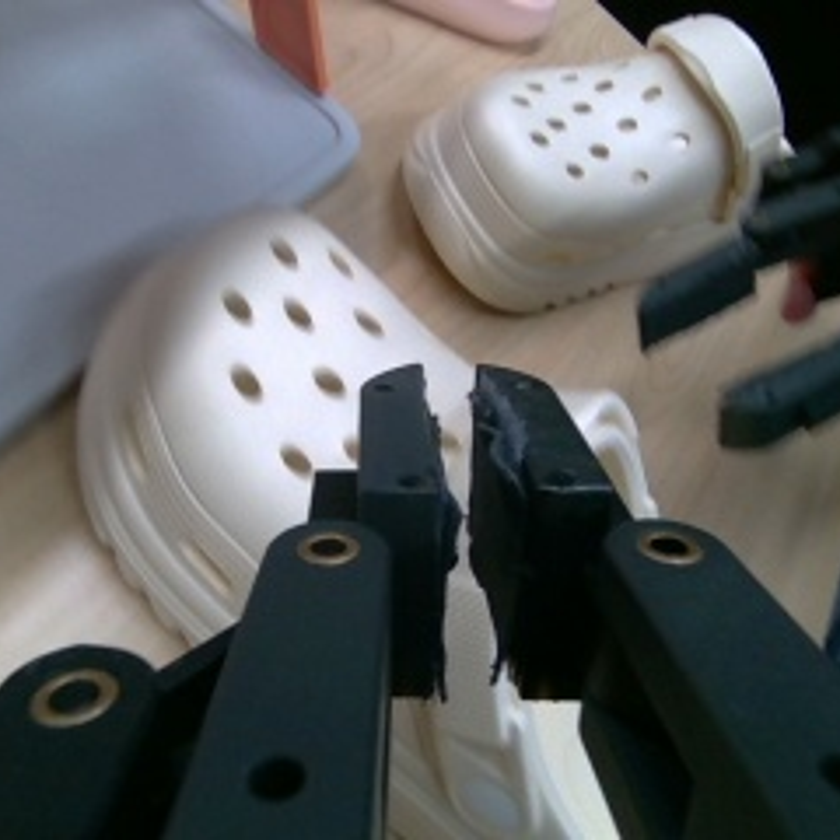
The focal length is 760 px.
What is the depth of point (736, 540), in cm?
34.1
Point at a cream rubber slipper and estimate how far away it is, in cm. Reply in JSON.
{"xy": [582, 173], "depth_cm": 30.4}
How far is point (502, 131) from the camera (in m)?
0.30
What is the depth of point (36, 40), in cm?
28.7
